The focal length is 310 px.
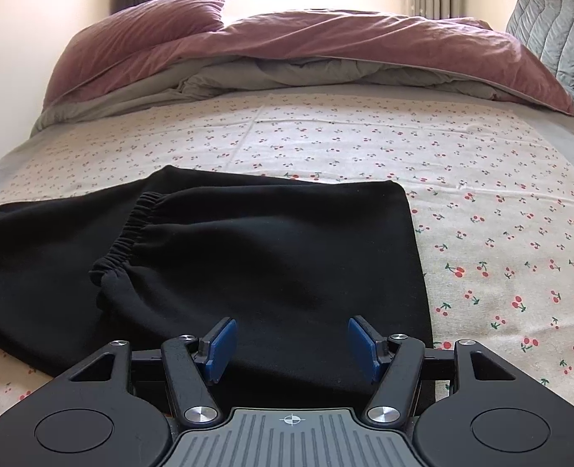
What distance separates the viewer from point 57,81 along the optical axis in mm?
734

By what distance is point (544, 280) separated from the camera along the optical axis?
0.207m

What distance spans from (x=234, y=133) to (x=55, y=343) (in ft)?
1.329

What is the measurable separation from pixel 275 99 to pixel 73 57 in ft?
2.396

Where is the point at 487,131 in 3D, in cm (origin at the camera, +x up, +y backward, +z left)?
(19.1, -46.4, -36.3)

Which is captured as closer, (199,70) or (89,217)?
(89,217)

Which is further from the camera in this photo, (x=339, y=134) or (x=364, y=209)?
(x=339, y=134)

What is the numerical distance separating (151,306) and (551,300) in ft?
1.024

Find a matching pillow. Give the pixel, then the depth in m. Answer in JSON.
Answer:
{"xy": [141, 26], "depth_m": 0.675}

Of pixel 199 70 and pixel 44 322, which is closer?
pixel 44 322

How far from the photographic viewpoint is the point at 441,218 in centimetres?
28.3

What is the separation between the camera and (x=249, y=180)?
0.330 metres

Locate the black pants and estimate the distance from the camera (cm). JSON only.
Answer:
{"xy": [250, 253], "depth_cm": 24.0}

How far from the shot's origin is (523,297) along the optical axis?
0.658 ft

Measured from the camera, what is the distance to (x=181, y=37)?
2.245ft

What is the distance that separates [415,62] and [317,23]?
255 mm

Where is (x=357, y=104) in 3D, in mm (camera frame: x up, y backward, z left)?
(259, -579, -139)

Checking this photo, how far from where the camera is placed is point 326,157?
0.394 meters

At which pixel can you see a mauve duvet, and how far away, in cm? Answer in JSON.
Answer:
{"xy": [334, 39], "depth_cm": 63.4}

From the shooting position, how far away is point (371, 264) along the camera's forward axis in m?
0.233
